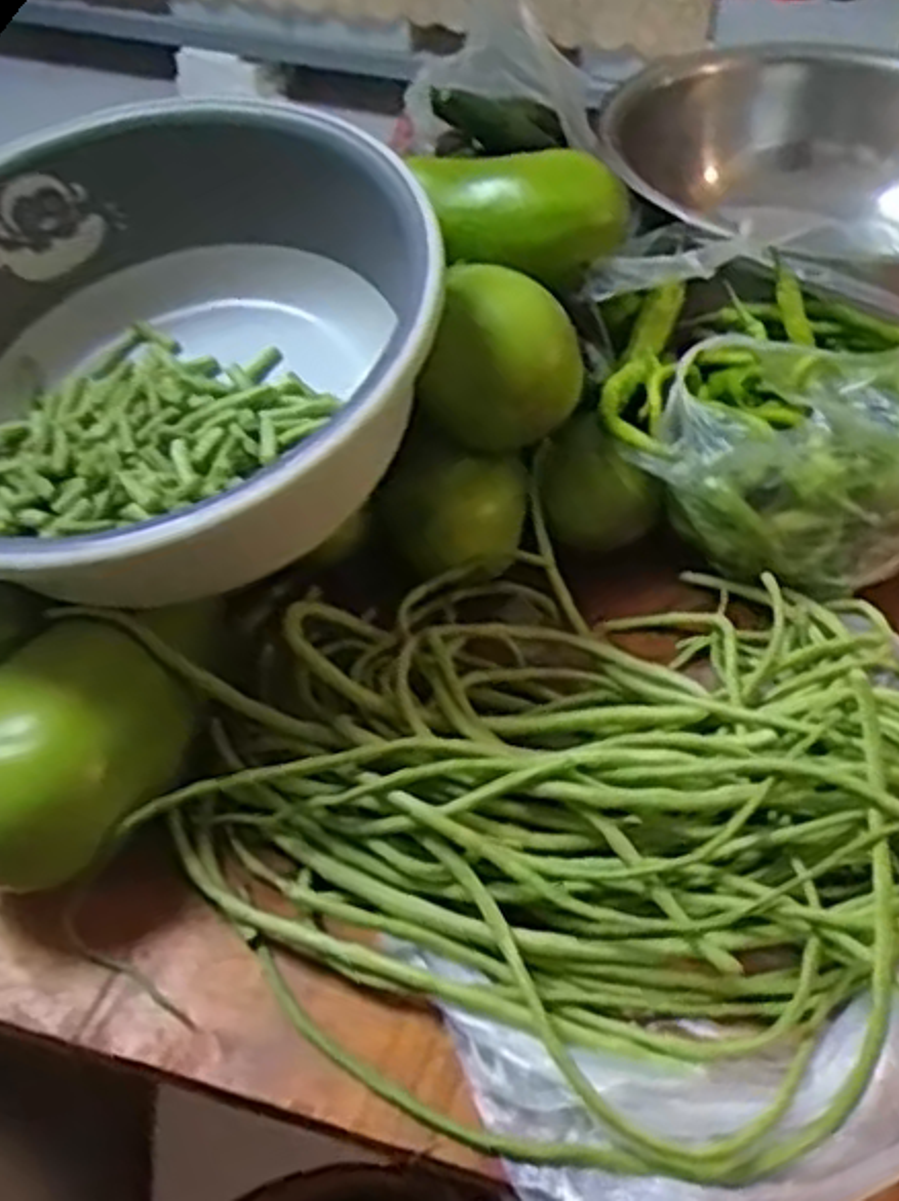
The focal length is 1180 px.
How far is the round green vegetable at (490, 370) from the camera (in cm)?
65.7
